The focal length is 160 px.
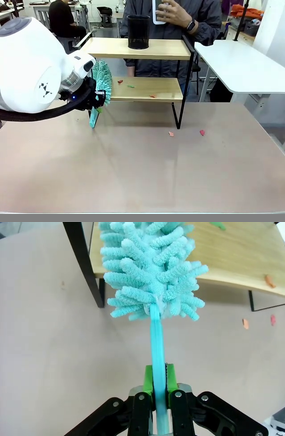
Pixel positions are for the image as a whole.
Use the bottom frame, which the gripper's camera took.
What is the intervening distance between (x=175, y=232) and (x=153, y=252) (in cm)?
2.3

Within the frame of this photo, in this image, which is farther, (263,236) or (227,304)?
(227,304)

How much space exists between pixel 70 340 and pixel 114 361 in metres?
0.099

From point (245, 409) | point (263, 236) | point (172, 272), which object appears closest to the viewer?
point (172, 272)

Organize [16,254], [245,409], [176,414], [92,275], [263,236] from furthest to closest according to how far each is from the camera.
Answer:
[245,409] → [16,254] → [263,236] → [92,275] → [176,414]

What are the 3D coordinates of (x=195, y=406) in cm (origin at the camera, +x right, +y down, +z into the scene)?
(3.4, 4.8, 9.3)

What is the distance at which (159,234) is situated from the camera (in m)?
0.108

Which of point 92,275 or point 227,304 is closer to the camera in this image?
point 92,275

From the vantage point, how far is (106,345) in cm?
31.1

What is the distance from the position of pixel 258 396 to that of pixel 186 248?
0.506 meters

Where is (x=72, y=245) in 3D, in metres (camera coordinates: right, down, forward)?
(-0.053, -0.064, 0.100)

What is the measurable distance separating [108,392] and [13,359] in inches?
8.99

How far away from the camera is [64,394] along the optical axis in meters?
0.290

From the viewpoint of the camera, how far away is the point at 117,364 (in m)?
0.313

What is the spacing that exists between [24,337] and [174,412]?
0.336 metres

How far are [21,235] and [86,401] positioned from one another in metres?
0.441

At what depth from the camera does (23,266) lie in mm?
279

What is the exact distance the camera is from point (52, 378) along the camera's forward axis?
0.942 feet

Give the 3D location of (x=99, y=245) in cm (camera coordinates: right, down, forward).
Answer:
(-4.7, -9.4, 15.5)

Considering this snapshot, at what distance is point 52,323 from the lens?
29.2cm

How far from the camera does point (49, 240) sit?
11.49 inches

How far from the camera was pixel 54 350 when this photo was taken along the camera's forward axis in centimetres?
29.1

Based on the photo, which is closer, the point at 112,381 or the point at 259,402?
the point at 112,381
